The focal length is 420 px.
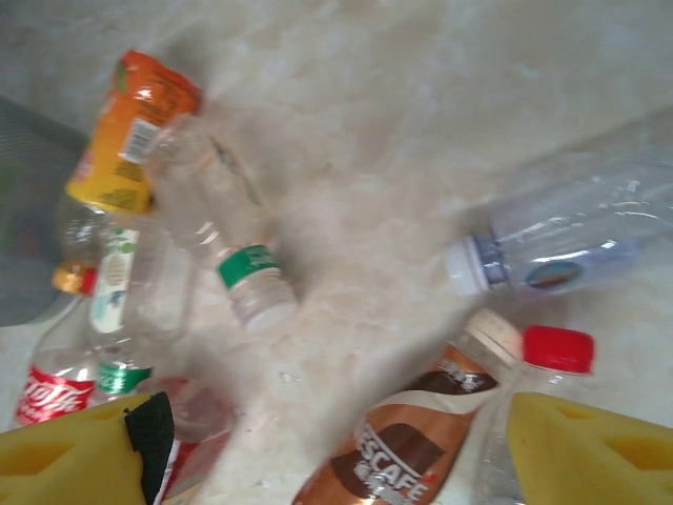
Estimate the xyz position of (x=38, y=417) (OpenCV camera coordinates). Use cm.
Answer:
(-22.8, 12.3, 31.3)

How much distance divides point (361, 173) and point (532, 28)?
5.51 inches

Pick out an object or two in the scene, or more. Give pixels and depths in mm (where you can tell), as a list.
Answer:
- clear green-banded bottle [226, 226]
- red-capped bottle [557, 350]: 195 mm
- Nescafe bottle [410, 443]: 209 mm
- clear white-capped bottle [568, 230]

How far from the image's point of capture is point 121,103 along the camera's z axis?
0.314 metres

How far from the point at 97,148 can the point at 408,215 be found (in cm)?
24.5

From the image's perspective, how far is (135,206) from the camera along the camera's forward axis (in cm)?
33.8

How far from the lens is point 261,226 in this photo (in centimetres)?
30.7

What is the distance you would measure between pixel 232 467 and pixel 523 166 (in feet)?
0.959

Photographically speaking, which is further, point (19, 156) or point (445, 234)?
point (19, 156)

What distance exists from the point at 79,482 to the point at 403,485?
17.9cm

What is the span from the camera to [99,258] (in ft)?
1.111

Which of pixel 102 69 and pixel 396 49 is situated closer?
pixel 396 49

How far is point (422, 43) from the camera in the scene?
286mm

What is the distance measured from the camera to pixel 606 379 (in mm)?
222

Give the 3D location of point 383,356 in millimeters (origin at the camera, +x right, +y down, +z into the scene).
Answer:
(31, 65, 272)

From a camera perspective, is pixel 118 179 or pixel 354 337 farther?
pixel 118 179

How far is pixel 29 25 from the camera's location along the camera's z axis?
0.484 metres

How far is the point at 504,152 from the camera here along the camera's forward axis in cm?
25.6
